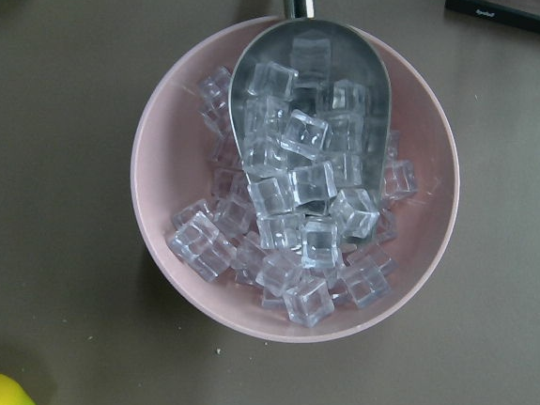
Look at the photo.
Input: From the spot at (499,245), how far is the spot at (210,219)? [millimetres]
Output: About 244 mm apart.
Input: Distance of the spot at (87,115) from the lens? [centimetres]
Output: 36.0 cm from the camera.
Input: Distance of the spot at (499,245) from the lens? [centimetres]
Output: Looks like 36.4 cm.
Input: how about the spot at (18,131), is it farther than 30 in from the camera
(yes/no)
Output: no
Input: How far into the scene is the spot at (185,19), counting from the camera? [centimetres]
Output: Roughly 37.5 cm from the viewpoint.
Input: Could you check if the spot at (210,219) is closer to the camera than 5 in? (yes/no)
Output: no
